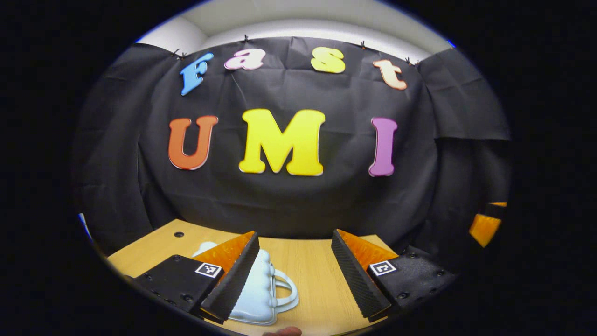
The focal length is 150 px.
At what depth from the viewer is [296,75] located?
1.764 feet

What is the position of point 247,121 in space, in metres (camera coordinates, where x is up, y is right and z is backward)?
(0.221, -0.202, -0.549)

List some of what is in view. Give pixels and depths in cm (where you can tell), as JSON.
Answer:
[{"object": "table", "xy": [308, 265], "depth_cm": 42.1}, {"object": "case", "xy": [259, 294]}]

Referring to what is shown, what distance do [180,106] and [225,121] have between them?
0.341m

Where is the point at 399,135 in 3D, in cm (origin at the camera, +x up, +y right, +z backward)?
(18.2, 48.2, -56.0)

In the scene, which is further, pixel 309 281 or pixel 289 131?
pixel 289 131

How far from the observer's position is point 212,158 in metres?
0.561

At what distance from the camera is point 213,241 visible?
19.69 inches

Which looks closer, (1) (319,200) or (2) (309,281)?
(2) (309,281)

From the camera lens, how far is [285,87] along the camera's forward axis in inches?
21.32

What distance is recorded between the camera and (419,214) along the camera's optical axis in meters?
0.551

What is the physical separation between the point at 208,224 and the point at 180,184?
0.266 m

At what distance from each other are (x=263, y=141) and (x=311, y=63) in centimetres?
49.3

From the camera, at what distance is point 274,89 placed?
1.776 ft

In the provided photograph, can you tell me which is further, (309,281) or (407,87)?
(407,87)

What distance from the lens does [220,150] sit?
0.559m

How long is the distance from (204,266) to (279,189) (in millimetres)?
522

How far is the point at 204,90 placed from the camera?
52.8 centimetres
